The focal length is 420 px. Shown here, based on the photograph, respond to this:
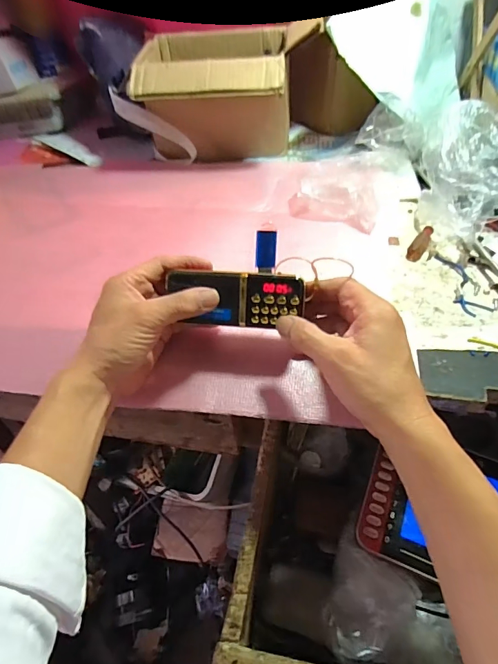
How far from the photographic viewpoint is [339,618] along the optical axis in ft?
1.082

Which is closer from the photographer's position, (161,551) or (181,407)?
(181,407)

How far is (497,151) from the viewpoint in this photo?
1.582ft

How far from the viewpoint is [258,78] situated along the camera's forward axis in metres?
0.539

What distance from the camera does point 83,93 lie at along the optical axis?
83.1 cm

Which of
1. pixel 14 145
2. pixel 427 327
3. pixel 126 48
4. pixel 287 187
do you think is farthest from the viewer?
pixel 14 145

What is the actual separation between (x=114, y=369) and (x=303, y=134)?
0.534 metres

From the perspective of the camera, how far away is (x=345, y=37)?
541mm

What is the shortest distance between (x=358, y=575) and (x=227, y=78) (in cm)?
58.1

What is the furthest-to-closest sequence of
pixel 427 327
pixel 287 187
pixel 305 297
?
pixel 287 187 → pixel 427 327 → pixel 305 297

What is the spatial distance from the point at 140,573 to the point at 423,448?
88.2 centimetres

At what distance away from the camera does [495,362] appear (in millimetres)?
364

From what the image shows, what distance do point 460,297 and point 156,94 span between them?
0.456m

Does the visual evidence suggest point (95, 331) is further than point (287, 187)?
No

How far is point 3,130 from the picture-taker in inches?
31.04

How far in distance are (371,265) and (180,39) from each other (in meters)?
0.489

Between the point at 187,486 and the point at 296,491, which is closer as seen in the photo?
the point at 296,491

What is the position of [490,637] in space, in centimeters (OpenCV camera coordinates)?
(13.4, 16.9, 23.0)

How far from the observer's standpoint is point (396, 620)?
309 millimetres

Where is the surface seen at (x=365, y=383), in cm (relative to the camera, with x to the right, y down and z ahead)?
(8.0, 3.5, 28.6)

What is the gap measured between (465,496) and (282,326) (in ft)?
0.560

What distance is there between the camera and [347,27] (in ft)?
1.774

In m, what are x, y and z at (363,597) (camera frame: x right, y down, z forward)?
(0.090, 0.208, 0.327)
